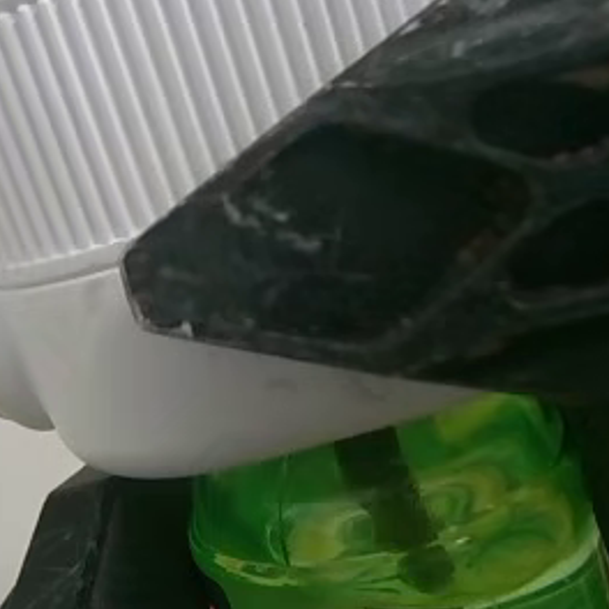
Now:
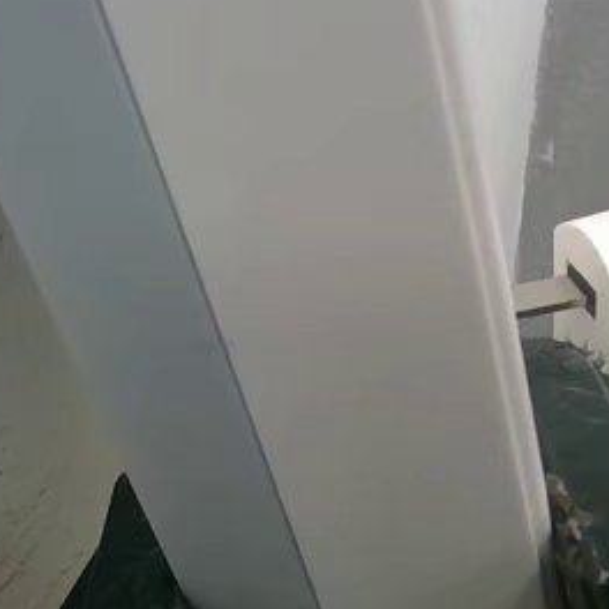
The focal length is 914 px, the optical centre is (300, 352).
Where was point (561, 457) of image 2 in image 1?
on the gripper
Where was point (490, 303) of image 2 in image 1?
moved
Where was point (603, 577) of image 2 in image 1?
on the gripper
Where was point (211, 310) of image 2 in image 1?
out of view
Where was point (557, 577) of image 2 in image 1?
on the gripper
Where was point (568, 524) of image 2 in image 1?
on the gripper
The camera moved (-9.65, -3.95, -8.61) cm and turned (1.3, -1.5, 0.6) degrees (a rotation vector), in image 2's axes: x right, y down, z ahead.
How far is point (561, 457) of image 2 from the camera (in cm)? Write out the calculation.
Match in image 1: it moves with the camera, so can't triangulate
Estimated depth ≈ 6.8 cm
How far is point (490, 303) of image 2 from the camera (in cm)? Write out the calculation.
Match in image 1: it moved, so can't triangulate
Estimated depth ≈ 5.7 cm
